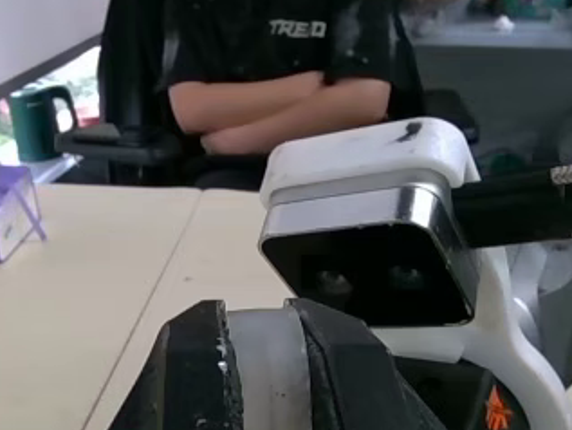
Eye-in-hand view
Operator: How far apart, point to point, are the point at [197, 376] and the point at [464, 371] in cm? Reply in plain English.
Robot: The Euclidean distance from the point at [197, 376] to the point at [464, 371] measures 11.7 centimeters.
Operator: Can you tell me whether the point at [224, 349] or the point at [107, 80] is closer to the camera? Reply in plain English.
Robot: Comparing the point at [224, 349] and the point at [107, 80], the smaller distance from the camera belongs to the point at [224, 349].
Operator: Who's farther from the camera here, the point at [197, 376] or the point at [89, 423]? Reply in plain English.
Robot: Between the point at [197, 376] and the point at [89, 423], the greater distance from the camera belongs to the point at [89, 423].
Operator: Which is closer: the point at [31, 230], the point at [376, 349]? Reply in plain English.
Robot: The nearer to the camera, of the point at [31, 230] and the point at [376, 349], is the point at [376, 349].
